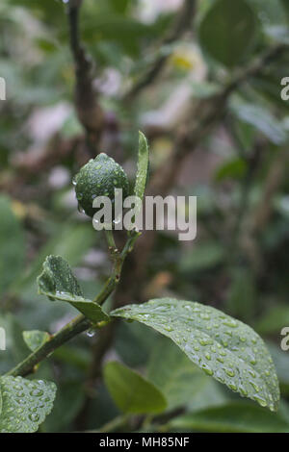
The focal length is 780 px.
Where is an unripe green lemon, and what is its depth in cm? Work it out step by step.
Pixel: (99, 182)
Edge pixels: (78, 201), (118, 164)
Apparent span = √((118 - 78)² + (201 - 164)²) = 54 px
True span ≈ 2.4 cm
Distance = focal length · true span / apparent span = 780 · 2.4 / 54 = 34.7 cm
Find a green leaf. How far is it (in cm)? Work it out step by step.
Pixel: (213, 344)
Edge pixels: (126, 306), (278, 389)
Apparent span = √((278 - 126)² + (389 - 306)²) = 173 px
True span ≈ 7.6 cm
Distance = focal length · true span / apparent span = 780 · 7.6 / 173 = 34.3 cm
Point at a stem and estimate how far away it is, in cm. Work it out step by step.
Pixel: (79, 319)
Edge pixels: (23, 375), (139, 233)
Apparent span = √((139 - 23)² + (375 - 233)²) = 183 px
True span ≈ 8.0 cm
Distance = focal length · true span / apparent span = 780 · 8.0 / 183 = 34.1 cm
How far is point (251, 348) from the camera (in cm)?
35.1
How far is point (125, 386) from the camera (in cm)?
45.1
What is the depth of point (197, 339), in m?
0.34
